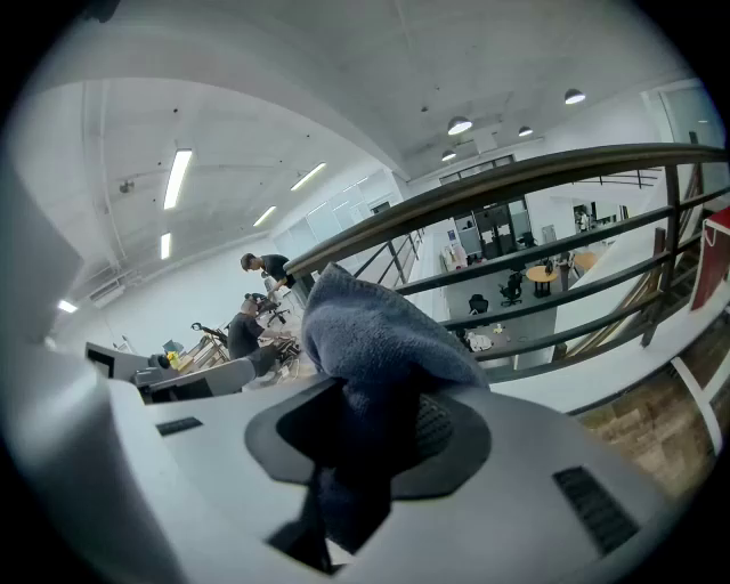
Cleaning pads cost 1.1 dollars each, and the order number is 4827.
So how far away from us is the point at [367, 331] in this picture? Answer in a sentence. It's 3.5 inches away.
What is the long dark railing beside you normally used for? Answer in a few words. Keeping people from falling
Of the cloth @ [368, 330] and the point at [339, 157], which lies nearer to the camera? Tell me briefly. Looks like the cloth @ [368, 330].
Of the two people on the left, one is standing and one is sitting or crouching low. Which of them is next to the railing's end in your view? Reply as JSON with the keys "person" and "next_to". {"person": "standing person", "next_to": "railing"}
Along the optical axis, what's the offset from the point at [244, 327] to the point at [311, 140]? Answer in a sentence. It's 71.3 inches deeper.
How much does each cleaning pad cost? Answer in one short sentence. Each cleaning pad costs 1.1 dollars.
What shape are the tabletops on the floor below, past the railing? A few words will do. Rounded
Which one's further back, the point at [324, 138] or the point at [422, 351]? Answer in a sentence. The point at [324, 138] is farther.
